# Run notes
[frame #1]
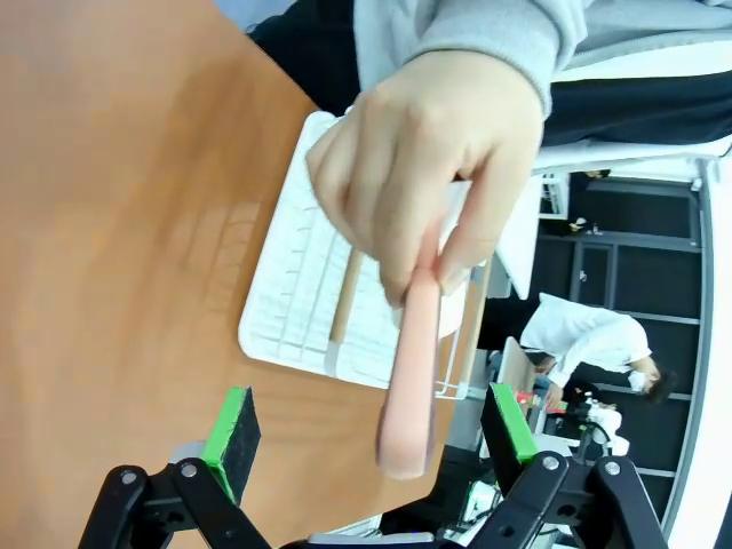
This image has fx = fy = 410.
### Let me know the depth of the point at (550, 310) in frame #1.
196.2 cm

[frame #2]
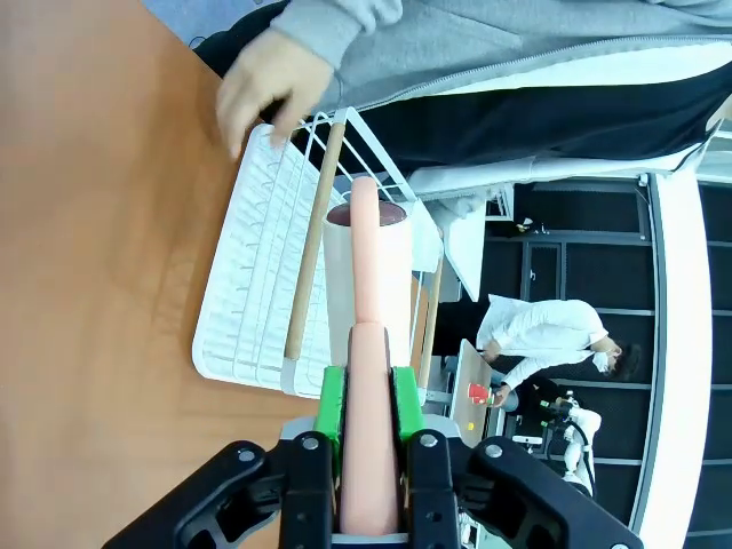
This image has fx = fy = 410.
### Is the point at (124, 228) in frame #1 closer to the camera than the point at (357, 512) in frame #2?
no

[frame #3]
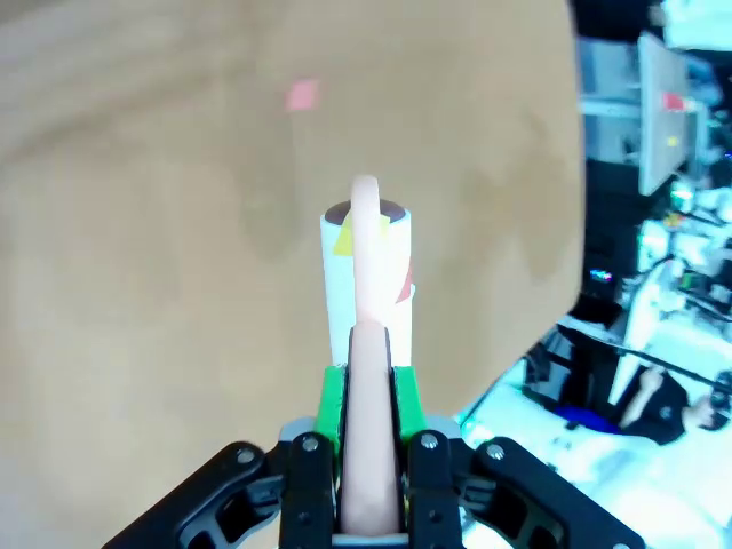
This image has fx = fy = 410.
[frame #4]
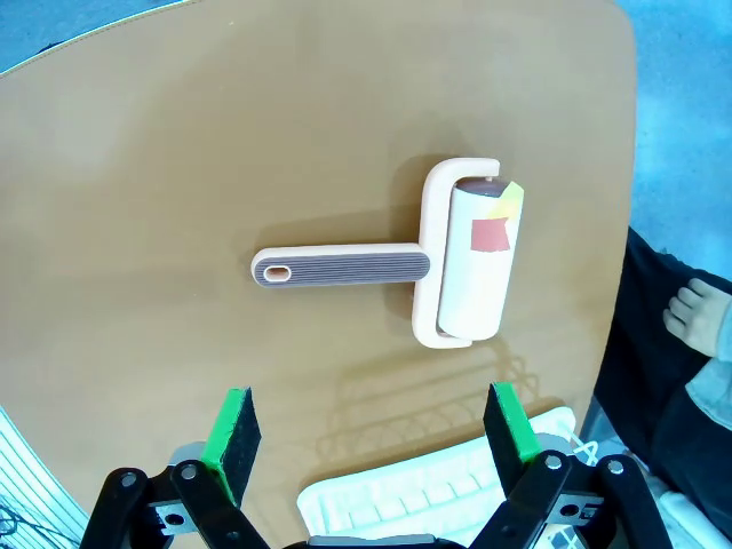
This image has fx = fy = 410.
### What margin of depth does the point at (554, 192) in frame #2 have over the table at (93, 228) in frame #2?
425.5 cm

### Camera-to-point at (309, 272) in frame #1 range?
52.4 cm

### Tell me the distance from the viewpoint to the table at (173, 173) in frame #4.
22.2 cm

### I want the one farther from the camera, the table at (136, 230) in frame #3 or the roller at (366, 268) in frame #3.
the table

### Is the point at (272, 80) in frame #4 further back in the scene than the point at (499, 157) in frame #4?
no

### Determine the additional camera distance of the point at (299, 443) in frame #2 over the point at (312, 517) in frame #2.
2.5 cm

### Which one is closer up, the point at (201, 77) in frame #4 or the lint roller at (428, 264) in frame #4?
the point at (201, 77) in frame #4

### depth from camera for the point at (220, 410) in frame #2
44.9 cm

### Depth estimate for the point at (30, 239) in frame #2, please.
24.5 cm

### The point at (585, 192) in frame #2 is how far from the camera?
437.9 cm

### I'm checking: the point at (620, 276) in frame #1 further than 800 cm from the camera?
no

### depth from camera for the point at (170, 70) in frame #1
32.3 cm

